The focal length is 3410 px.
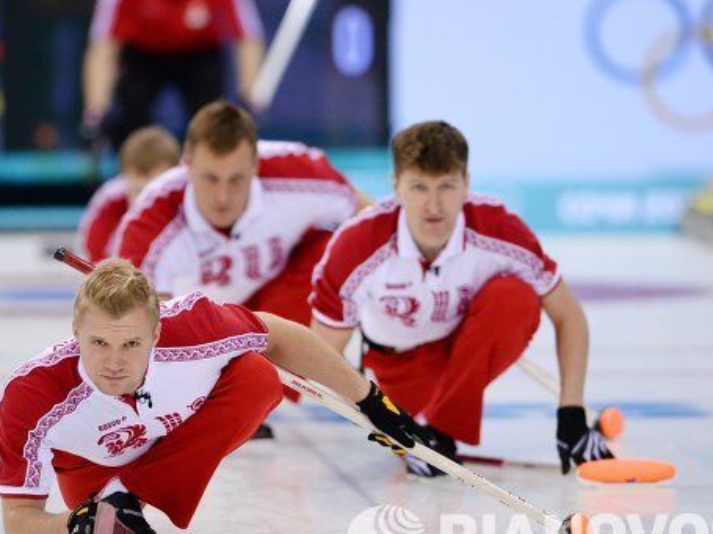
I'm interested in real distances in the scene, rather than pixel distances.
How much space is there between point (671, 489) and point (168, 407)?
61.1 inches

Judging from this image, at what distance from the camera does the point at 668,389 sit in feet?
36.5

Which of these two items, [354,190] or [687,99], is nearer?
[354,190]

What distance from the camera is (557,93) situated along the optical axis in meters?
24.2

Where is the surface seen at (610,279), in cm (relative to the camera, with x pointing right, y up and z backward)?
(136, -7, -1829)

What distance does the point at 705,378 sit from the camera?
11.5 metres

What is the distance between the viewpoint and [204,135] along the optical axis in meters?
9.31

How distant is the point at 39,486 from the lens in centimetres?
668

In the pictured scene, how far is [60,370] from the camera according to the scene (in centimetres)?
666

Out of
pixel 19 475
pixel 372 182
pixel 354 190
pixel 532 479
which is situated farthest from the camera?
pixel 372 182

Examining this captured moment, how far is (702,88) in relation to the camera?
79.9 feet

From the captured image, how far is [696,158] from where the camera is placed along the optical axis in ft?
80.0

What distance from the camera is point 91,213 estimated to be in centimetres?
1282

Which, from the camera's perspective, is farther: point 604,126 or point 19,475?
point 604,126

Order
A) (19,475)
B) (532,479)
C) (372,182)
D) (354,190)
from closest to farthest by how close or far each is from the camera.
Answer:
(19,475) → (532,479) → (354,190) → (372,182)

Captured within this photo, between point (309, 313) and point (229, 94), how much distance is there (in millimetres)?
12532

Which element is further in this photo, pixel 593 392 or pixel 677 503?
pixel 593 392

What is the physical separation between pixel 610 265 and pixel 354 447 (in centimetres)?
1062

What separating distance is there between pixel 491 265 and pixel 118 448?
6.43 feet

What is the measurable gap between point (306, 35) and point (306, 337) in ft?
51.5

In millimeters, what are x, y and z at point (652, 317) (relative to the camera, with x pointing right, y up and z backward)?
(1304, -221, -15029)

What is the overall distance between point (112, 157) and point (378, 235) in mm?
14908

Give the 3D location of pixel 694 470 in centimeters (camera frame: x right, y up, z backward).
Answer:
(84, -50, -843)
